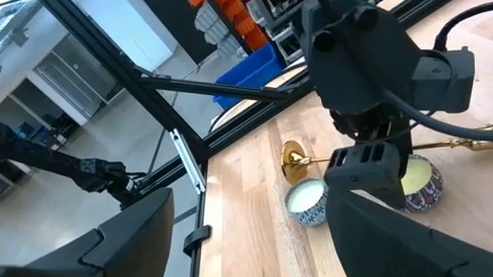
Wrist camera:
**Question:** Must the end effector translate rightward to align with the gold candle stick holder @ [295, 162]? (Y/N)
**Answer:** Y

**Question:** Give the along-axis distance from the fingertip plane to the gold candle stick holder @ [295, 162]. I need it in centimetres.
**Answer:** around 33.3 centimetres

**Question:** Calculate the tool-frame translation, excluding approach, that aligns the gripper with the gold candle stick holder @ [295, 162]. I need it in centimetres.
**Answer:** right: 9.9 centimetres, down: 13.1 centimetres

